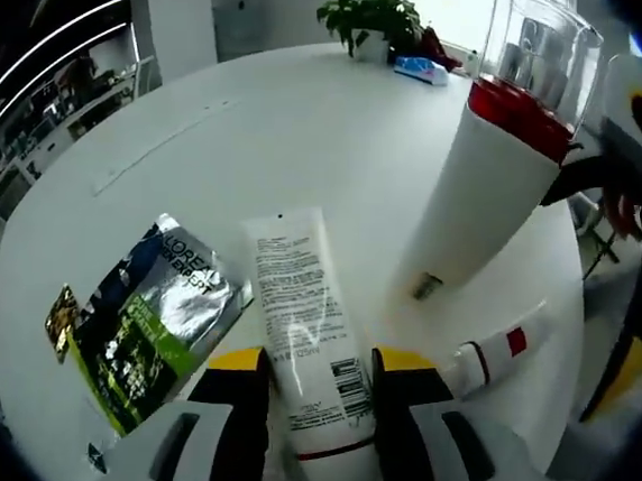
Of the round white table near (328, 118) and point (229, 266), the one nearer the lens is point (229, 266).
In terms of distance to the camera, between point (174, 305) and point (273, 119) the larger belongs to point (273, 119).
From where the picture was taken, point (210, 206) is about 19 centimetres away.
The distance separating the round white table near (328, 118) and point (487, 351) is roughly 32 centimetres.
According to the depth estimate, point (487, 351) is 9 centimetres from the camera.
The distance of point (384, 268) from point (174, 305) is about 15 centimetres.
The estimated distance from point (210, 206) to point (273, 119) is 18 centimetres.
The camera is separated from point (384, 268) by 16 centimetres.
